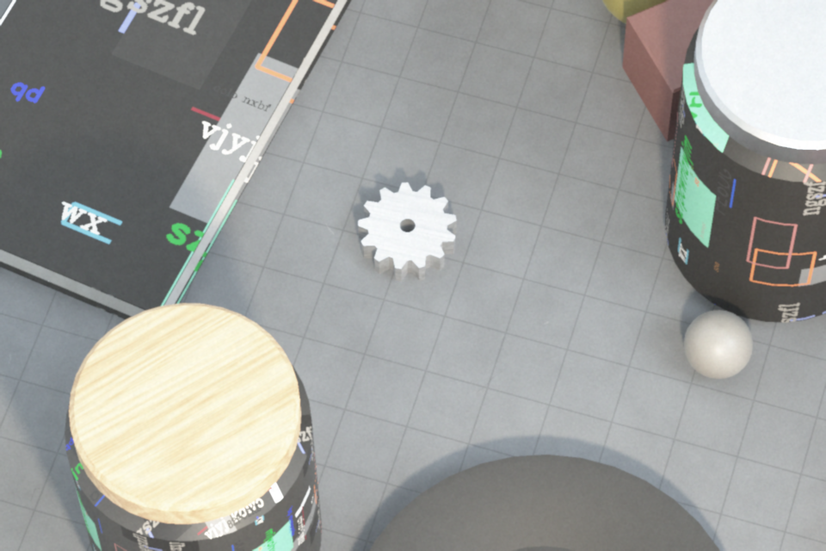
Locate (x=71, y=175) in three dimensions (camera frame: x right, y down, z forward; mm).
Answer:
(-139, -41, 1259)

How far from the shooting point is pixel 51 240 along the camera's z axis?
4.084 feet

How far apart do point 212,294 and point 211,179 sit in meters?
0.05

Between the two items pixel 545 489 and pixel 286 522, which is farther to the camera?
pixel 545 489

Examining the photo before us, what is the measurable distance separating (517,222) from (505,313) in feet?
0.14

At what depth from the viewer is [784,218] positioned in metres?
1.16

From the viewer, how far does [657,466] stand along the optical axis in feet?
3.98

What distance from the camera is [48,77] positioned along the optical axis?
50.44 inches

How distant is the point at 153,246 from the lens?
124.3cm

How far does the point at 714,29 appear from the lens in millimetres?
1145

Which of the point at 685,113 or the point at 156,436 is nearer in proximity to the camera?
the point at 156,436

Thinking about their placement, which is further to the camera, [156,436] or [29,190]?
[29,190]

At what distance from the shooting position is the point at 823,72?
3.726 ft

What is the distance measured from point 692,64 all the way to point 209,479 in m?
0.24

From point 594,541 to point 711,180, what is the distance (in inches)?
5.80

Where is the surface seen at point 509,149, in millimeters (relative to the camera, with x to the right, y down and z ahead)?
(40, -52, 1283)

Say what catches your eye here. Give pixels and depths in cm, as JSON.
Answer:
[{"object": "gear", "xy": [402, 244], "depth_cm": 125.0}]

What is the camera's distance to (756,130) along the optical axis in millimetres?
1125
